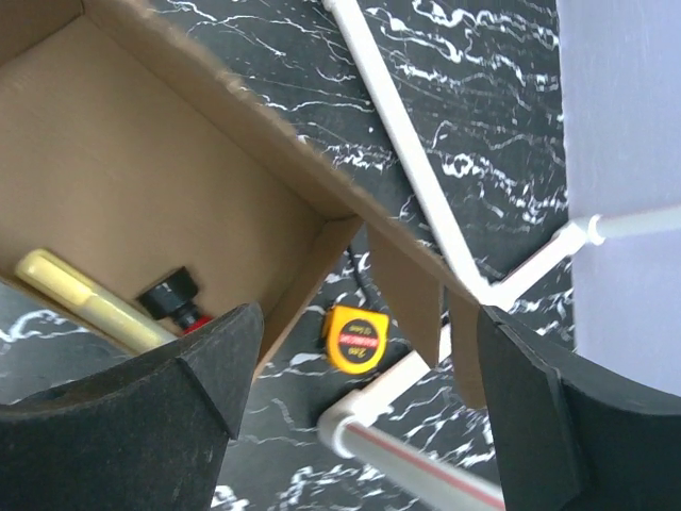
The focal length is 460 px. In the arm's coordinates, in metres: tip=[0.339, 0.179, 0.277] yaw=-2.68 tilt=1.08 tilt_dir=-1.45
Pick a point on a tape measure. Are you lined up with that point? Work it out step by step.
Tape measure: at (356, 327)
Where the gripper would land, going straight down: (207, 313)
Offset right in the image: about 0.123 m
Offset up in the image: about -0.013 m
Image right, in the arm's axes = (cos(yaw), sin(yaw)) = (cos(-2.68), sin(-2.68)) = (-0.895, -0.445)
Image up, in the arm's axes = (-sin(yaw), cos(yaw)) = (0.445, -0.895)
Move = offset right * image right + offset up * image up = 0.123 * (-0.895, -0.445) + (-0.013) * (0.445, -0.895) = (-0.116, -0.043) m
Goal = tip + move = (0.339, 0.179) + (-0.116, -0.043) = (0.223, 0.136) m
Length of the move = sqrt((-0.116)^2 + (-0.043)^2) = 0.124 m
Lined up (within 0.02 m)? 0.124 >= 0.02, so no
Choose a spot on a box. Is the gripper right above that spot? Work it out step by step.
Box: at (118, 162)
Where the gripper would land, going straight down: (207, 313)
Offset right in the image: about -0.067 m
Offset up in the image: about 0.113 m
Image right, in the arm's axes = (cos(yaw), sin(yaw)) = (cos(-2.68), sin(-2.68)) = (-0.895, -0.445)
Image up, in the arm's axes = (-sin(yaw), cos(yaw)) = (0.445, -0.895)
Move = offset right * image right + offset up * image up = -0.067 * (-0.895, -0.445) + 0.113 * (0.445, -0.895) = (0.110, -0.071) m
Goal = tip + move = (0.339, 0.179) + (0.110, -0.071) = (0.449, 0.108) m
Length of the move = sqrt(0.110^2 + (-0.071)^2) = 0.131 m
Lined up (within 0.02 m)? 0.131 >= 0.02, so no
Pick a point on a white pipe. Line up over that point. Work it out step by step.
White pipe: at (368, 71)
Where the gripper would land, going straight down: (207, 313)
Offset right in the image: about 0.131 m
Offset up in the image: about 0.225 m
Image right, in the arm's axes = (cos(yaw), sin(yaw)) = (cos(-2.68), sin(-2.68)) = (-0.895, -0.445)
Image up, in the arm's axes = (-sin(yaw), cos(yaw)) = (0.445, -0.895)
Move = offset right * image right + offset up * image up = 0.131 * (-0.895, -0.445) + 0.225 * (0.445, -0.895) = (-0.017, -0.260) m
Goal = tip + move = (0.339, 0.179) + (-0.017, -0.260) = (0.322, -0.081) m
Length of the move = sqrt((-0.017)^2 + (-0.260)^2) = 0.261 m
Lined up to begin with (within 0.02 m)? 0.261 >= 0.02, so no
